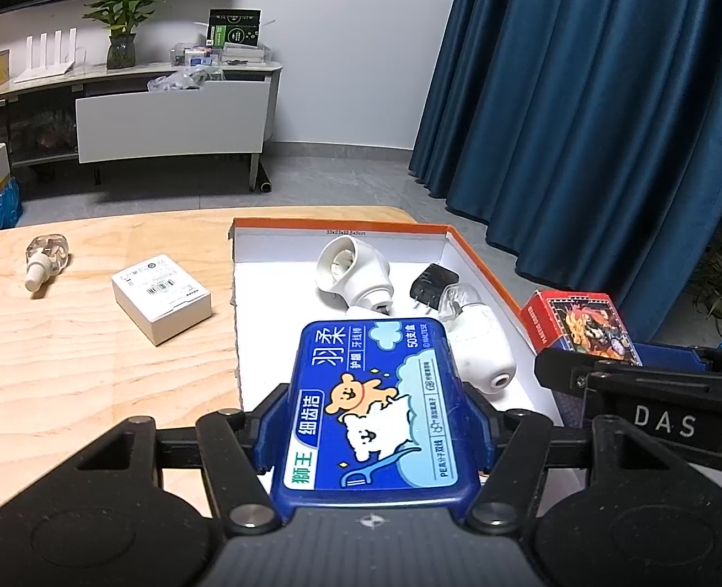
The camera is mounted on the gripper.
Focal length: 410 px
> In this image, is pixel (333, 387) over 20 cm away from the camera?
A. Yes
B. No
B
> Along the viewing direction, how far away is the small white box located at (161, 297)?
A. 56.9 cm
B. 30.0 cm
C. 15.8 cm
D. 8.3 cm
B
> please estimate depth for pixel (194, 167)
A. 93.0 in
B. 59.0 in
B
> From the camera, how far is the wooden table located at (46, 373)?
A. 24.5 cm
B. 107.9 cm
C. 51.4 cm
A
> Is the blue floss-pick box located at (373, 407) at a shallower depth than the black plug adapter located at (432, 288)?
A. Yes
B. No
A
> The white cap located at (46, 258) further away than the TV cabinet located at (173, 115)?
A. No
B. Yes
A
